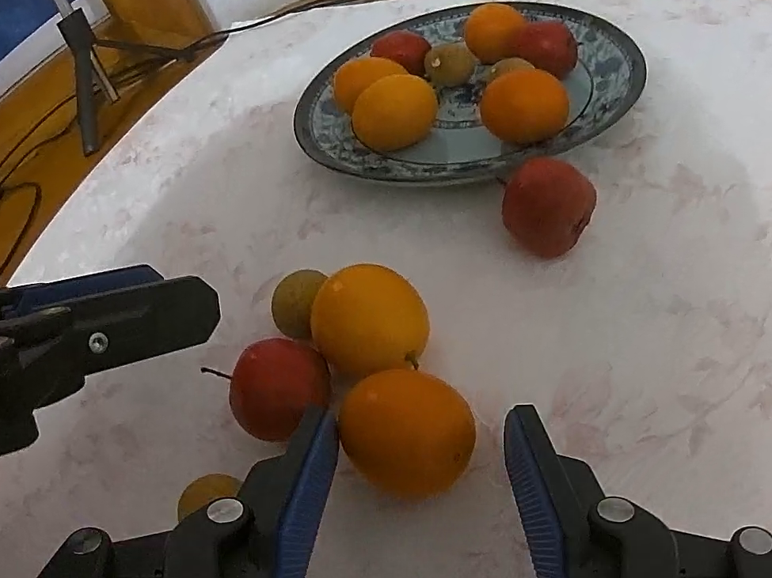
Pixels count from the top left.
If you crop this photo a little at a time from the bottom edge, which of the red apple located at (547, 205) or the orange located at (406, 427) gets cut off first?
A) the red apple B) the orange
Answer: B) the orange
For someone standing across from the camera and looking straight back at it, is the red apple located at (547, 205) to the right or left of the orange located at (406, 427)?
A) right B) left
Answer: B) left
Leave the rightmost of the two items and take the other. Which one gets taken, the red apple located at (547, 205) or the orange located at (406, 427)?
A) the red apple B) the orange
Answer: B) the orange
